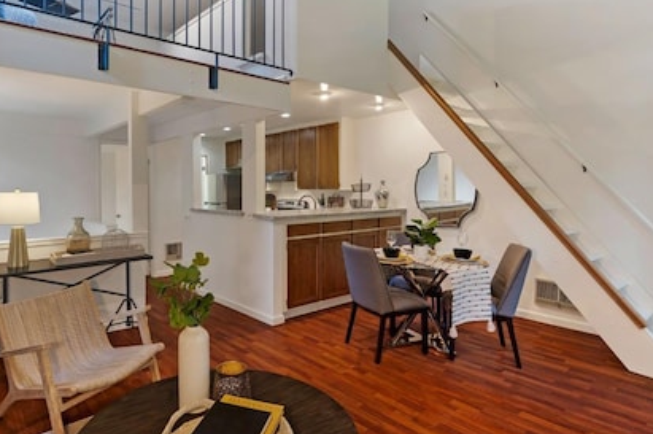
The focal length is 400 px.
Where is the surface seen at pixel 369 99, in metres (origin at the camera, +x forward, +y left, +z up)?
(4.59, -0.44, 1.36)

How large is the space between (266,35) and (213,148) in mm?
3186

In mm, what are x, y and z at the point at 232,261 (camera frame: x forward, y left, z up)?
(4394, 1095, -490)

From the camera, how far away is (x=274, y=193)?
635 cm

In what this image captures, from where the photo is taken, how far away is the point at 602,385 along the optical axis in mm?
3180

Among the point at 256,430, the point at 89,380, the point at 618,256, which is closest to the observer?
the point at 256,430

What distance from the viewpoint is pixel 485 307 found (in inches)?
130

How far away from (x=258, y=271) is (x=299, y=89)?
1.92 m

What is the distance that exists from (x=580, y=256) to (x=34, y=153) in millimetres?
6249

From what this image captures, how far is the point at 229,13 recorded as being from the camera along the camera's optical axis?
4.58m

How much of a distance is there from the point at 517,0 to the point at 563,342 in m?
3.33

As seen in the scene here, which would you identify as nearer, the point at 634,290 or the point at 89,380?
the point at 89,380

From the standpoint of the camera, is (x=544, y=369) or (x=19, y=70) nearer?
(x=19, y=70)

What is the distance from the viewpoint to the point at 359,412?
253 cm

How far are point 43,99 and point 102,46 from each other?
1.84 meters

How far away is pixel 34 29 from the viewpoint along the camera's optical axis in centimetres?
224

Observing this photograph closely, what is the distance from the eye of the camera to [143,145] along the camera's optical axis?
12.5ft

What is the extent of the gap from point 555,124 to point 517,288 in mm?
1855

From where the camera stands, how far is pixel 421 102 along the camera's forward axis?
13.8 feet

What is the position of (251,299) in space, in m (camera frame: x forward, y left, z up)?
(4.20, 0.83, -0.87)

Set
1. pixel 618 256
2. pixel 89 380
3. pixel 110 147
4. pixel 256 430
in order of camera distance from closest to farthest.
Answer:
1. pixel 256 430
2. pixel 89 380
3. pixel 618 256
4. pixel 110 147

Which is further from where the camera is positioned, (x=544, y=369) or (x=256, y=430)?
(x=544, y=369)

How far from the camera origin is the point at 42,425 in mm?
2126
